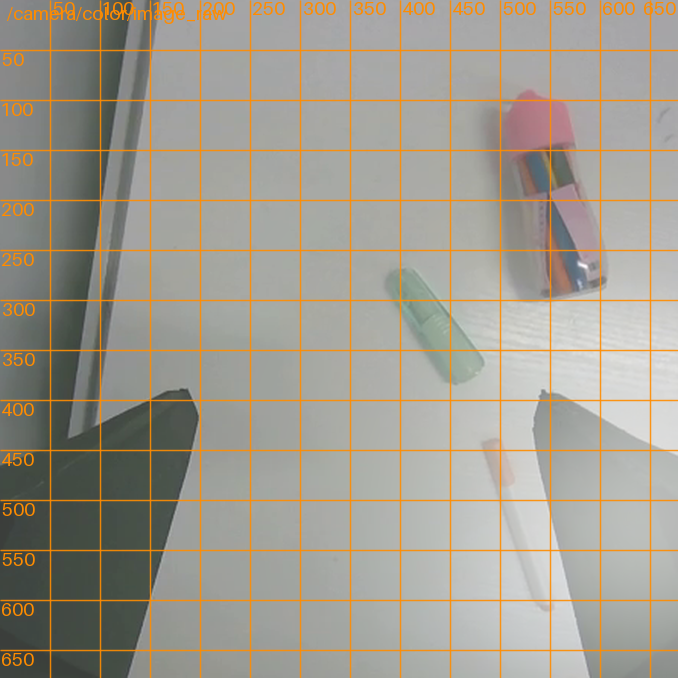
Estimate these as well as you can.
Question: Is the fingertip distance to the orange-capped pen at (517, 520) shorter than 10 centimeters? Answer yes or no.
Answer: No.

